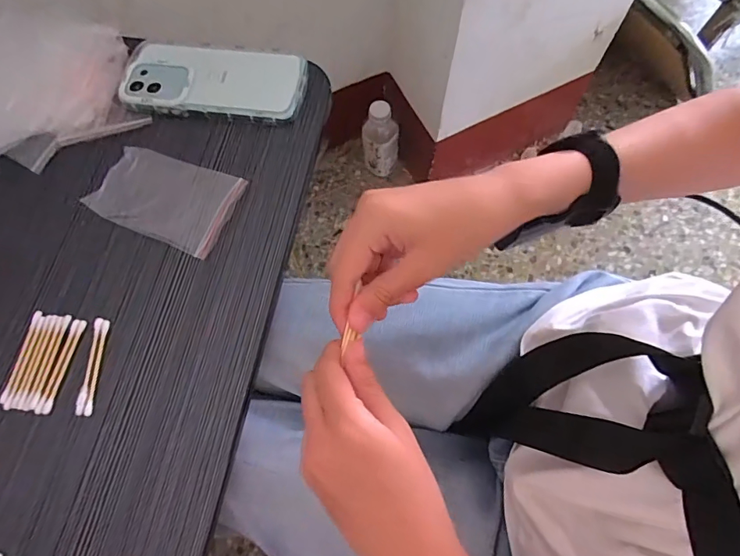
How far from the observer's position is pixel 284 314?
0.371 metres

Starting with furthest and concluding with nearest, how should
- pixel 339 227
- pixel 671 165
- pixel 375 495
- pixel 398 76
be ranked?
pixel 339 227, pixel 398 76, pixel 671 165, pixel 375 495

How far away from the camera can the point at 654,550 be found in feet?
0.890

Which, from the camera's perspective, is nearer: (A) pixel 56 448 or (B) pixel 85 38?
(A) pixel 56 448

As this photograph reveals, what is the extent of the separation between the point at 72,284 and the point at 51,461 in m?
0.132

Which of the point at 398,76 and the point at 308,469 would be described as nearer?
the point at 308,469

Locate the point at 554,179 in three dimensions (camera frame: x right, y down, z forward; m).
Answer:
(0.108, -0.057, 0.259)

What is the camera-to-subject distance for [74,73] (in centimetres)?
40.8

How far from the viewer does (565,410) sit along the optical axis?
12.55 inches

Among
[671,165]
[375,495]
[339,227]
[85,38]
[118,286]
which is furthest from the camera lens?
[339,227]

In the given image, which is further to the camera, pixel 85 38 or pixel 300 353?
pixel 85 38

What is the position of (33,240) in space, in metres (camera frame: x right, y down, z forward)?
(-0.282, -0.032, 0.372)

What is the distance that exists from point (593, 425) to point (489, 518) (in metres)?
0.126

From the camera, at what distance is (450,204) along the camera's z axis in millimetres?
249

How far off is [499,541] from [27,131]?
0.527 metres

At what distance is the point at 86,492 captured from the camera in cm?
31.1

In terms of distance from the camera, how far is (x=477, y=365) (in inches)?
14.36

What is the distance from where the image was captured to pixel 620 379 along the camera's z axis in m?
0.316

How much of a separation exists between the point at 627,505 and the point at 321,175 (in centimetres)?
81.0

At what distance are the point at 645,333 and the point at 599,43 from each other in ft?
2.084

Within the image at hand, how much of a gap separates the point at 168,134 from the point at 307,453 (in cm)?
32.8

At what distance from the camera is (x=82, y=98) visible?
40.5 cm

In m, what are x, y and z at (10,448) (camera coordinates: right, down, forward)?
(-0.256, 0.121, 0.316)
